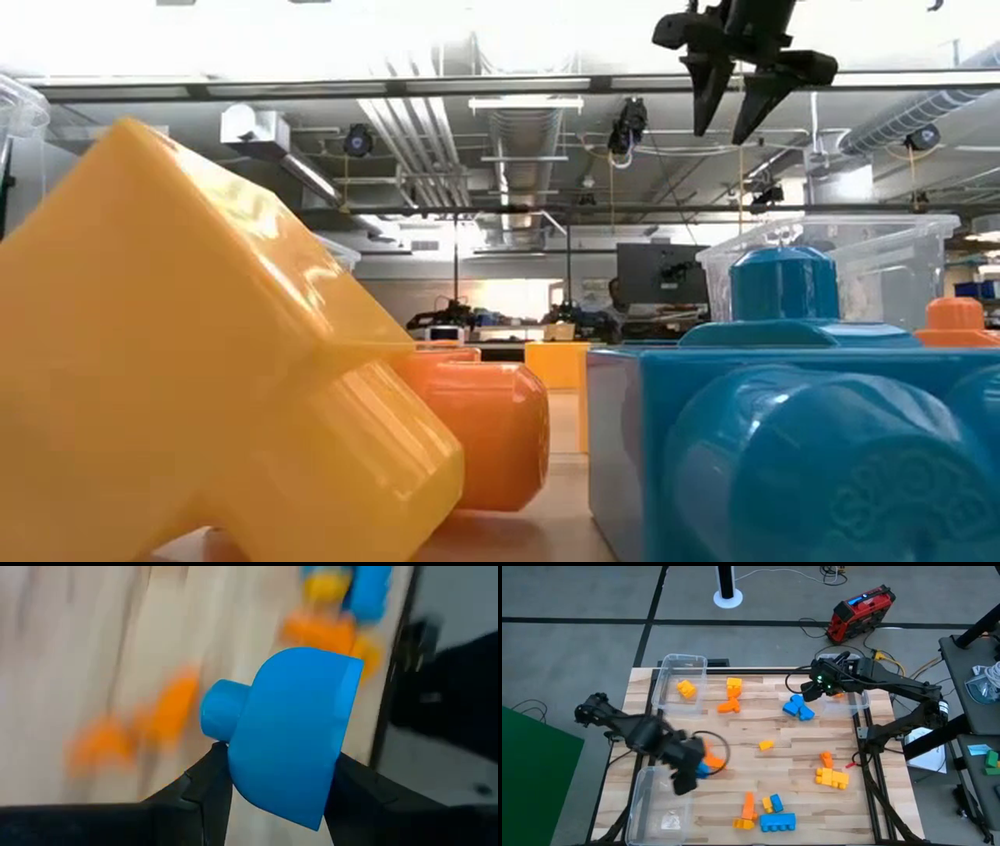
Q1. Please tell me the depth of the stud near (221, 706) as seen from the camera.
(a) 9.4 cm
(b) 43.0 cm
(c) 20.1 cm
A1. a

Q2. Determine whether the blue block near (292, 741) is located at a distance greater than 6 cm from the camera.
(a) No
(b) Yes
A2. b

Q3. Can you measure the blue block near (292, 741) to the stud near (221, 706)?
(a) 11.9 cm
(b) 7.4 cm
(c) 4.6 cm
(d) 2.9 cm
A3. d

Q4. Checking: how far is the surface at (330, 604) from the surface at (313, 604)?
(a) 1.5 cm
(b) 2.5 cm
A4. b

